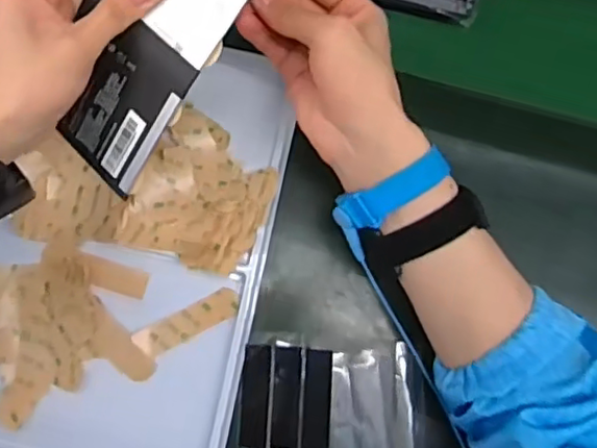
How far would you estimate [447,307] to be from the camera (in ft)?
1.321

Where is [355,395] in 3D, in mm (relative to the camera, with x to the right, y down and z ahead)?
(39, 119, 481)

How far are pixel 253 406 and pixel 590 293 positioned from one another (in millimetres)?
264

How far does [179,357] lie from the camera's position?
0.468m

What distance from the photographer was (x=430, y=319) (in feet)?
1.356

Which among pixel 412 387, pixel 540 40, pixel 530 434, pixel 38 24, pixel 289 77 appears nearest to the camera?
pixel 38 24

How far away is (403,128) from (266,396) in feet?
0.730

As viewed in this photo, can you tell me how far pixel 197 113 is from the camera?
47.3 cm

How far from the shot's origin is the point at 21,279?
46.5 cm

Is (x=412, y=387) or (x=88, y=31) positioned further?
(x=412, y=387)

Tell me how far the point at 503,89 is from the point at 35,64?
463mm

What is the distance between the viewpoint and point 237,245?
0.470 metres

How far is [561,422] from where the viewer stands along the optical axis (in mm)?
379

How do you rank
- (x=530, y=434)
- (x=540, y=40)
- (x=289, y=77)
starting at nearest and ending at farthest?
1. (x=530, y=434)
2. (x=289, y=77)
3. (x=540, y=40)

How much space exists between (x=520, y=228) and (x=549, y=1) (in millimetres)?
239

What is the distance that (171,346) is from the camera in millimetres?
470

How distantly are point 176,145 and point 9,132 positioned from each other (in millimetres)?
152

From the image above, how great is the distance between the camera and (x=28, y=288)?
466 millimetres

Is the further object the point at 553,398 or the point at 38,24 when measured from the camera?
the point at 553,398

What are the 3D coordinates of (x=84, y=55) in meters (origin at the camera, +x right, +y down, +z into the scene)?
(-0.118, -0.093, 0.339)

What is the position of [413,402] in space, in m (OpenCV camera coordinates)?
(0.076, 0.118, 0.461)

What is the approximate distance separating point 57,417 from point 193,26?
0.954ft
